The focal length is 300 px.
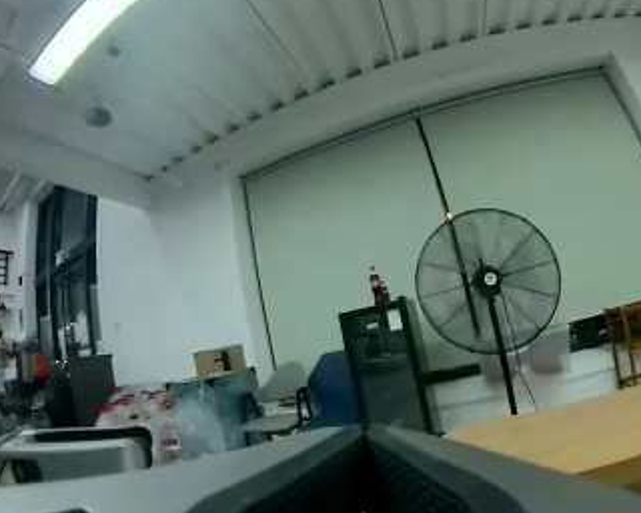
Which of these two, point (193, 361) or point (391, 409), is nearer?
point (391, 409)

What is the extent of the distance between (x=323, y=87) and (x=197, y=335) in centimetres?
249.8

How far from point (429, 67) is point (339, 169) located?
3.693 feet

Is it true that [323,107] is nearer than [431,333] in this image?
No

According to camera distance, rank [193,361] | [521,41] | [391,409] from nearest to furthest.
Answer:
[391,409]
[521,41]
[193,361]

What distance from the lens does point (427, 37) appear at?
1.991 metres

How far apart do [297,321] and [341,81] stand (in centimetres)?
208.6

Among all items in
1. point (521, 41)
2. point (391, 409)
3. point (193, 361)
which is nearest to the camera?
point (391, 409)

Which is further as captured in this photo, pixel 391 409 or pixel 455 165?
pixel 455 165

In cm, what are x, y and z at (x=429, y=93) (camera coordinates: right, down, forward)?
(82.9, -132.4, 218.1)

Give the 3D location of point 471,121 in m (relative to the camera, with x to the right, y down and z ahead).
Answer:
(1.192, -1.131, 2.183)

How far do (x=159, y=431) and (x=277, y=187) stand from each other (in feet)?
7.785

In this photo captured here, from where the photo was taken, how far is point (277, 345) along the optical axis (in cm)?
262.3

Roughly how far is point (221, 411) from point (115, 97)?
2481 mm

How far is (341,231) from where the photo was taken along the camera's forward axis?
8.249 ft

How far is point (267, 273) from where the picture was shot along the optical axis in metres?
2.771

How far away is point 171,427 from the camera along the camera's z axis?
2.128 metres

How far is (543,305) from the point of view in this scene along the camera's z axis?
1.219m

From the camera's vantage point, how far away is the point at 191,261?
114.56 inches

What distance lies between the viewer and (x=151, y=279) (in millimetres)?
3158

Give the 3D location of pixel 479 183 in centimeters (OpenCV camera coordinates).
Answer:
(119.4, -58.2, 209.0)

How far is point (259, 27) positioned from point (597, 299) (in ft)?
9.824

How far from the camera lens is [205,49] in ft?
6.211
